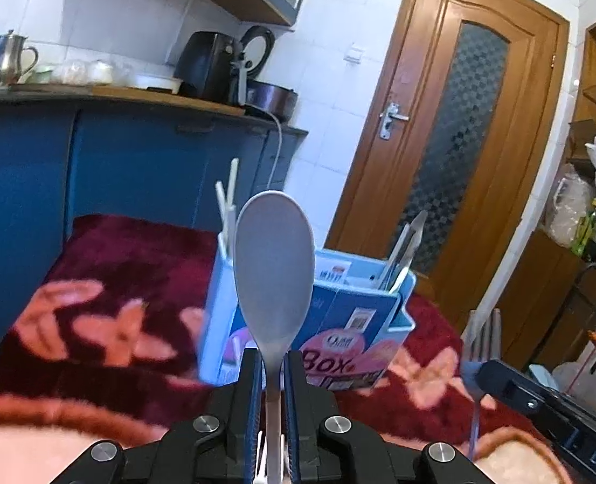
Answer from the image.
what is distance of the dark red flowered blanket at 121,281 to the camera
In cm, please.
33.8 cm
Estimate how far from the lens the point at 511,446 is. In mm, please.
261 mm
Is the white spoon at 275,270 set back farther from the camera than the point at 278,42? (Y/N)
N
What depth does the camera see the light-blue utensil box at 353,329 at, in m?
0.255 m
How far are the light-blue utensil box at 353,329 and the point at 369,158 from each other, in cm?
136.9 cm
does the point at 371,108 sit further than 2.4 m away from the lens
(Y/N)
N
